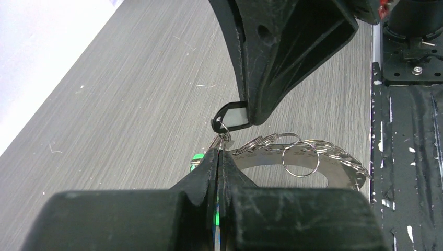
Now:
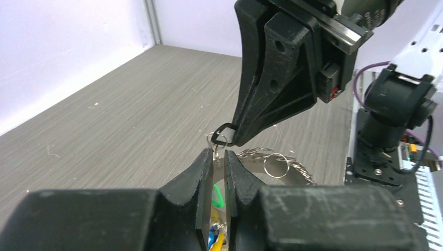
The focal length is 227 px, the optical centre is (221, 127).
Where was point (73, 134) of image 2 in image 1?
[68, 125]
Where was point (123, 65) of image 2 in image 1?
[98, 34]
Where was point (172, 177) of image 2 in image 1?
[170, 144]
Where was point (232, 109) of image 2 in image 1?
[222, 45]
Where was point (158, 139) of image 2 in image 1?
[148, 107]
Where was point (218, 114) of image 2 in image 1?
[206, 58]
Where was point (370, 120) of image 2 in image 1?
[398, 3]
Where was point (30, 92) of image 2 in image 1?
[16, 95]
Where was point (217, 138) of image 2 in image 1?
moved
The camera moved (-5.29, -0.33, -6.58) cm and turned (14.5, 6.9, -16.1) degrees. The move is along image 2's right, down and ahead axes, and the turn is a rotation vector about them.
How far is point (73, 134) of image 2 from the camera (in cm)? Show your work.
Match in image 1: (68, 125)
Lens distortion: small
Corrected for the turn = (68, 125) rotated by (-14.5, -6.9, 16.1) degrees = (23, 134)
Parallax in x = 23 - 73 = -50 px
Pixels from centre = 23 - 221 = -198 px
Depth = (focal length · move right - pixels from centre · move ahead) / parallax = (227 · (-5.29) - (-198) · (-6.58)) / (-50) = (-1200.83 - 1302.84) / (-50) = -2503.67 / (-50) = 50.1 cm
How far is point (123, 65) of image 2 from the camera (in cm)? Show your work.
Match in image 1: (98, 34)
Lens distortion: small
Corrected for the turn = (98, 34) rotated by (-14.5, -6.9, 16.1) degrees = (96, 59)
Parallax in x = 96 - 123 = -27 px
Pixels from centre = 96 - 221 = -125 px
Depth = (focal length · move right - pixels from centre · move ahead) / parallax = (227 · (-5.29) - (-125) · (-6.58)) / (-27) = (-1200.83 - 822.5) / (-27) = -2023.33 / (-27) = 74.9 cm
